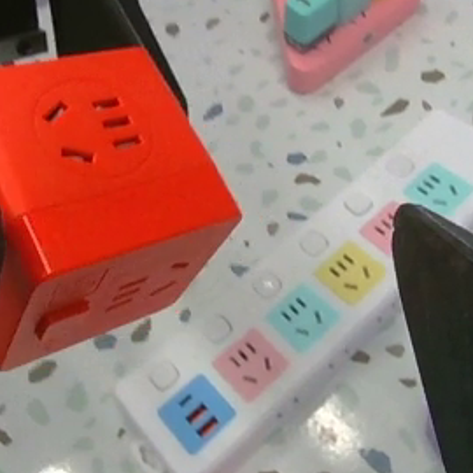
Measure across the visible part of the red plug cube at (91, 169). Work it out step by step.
True size ≈ 7.6 cm
Edge pixels: (70, 56), (122, 325)
Size in the image = sqrt((122 - 70)^2 + (325 - 56)^2) = 274 px
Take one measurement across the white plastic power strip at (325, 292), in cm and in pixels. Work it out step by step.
True size ≈ 8.0 cm
Edge pixels: (281, 243), (369, 341)
Size in the image = sqrt((369 - 281)^2 + (341 - 243)^2) = 132 px
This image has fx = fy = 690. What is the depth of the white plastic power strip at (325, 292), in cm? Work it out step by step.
Depth = focal length * true size / size in the image = 690 * 8.0 / 132 = 41.8 cm
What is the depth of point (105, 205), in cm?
16.1
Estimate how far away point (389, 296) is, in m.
0.414
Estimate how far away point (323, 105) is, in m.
0.564
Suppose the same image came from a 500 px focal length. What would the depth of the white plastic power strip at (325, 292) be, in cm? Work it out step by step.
Depth = focal length * true size / size in the image = 500 * 8.0 / 132 = 30.3 cm
